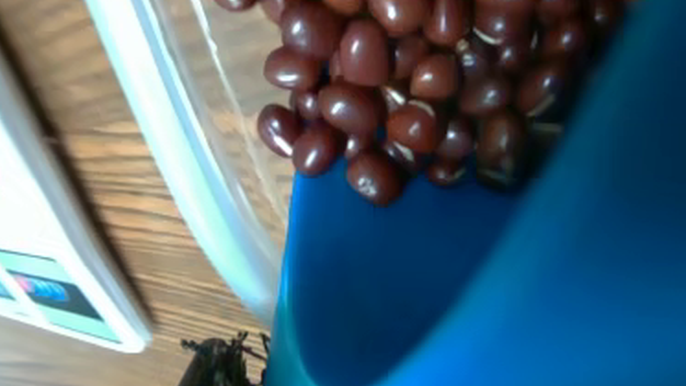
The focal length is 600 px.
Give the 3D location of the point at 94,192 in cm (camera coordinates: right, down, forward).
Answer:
(-9.9, 0.0, 22.9)

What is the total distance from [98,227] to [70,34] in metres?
0.09

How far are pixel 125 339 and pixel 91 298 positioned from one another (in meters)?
0.03

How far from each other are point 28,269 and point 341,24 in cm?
20.6

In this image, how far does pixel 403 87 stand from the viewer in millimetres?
122

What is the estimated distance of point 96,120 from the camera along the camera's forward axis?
0.667ft

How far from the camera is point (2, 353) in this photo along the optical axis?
0.41 m

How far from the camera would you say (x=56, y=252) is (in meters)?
0.23

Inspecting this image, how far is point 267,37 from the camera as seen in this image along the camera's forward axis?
151 millimetres

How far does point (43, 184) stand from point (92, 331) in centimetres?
8.6

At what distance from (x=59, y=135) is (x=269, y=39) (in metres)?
0.11

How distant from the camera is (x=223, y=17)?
15.4cm

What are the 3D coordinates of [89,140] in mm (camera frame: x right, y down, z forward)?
(-95, -19, 212)

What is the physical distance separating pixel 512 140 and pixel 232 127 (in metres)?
0.09

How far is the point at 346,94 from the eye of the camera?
0.396 ft

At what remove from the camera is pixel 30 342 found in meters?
0.37

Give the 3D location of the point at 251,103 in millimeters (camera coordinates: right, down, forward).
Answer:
(-26, -25, 166)

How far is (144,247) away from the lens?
0.23 m
